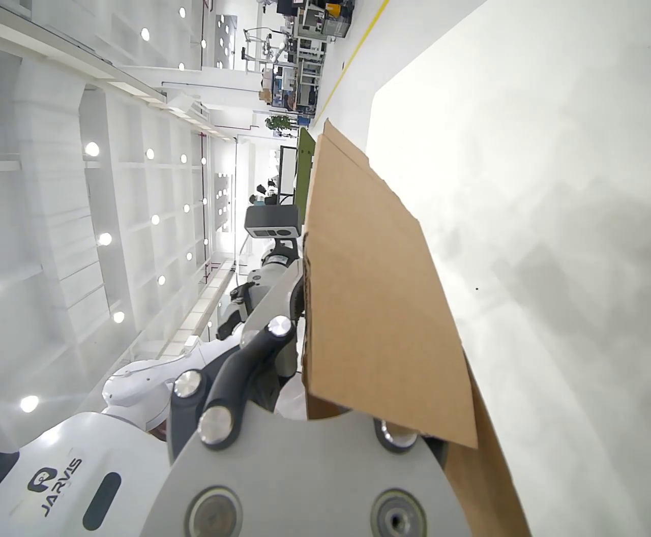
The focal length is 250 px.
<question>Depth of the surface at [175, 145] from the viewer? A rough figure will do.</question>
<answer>499 cm</answer>
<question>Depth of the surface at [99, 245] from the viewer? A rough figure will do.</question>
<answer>365 cm</answer>
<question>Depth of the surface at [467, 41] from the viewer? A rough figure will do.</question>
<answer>28 cm</answer>
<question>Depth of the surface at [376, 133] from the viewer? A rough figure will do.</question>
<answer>58 cm</answer>
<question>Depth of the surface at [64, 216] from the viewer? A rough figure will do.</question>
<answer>305 cm</answer>
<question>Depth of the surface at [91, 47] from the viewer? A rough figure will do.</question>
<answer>285 cm</answer>
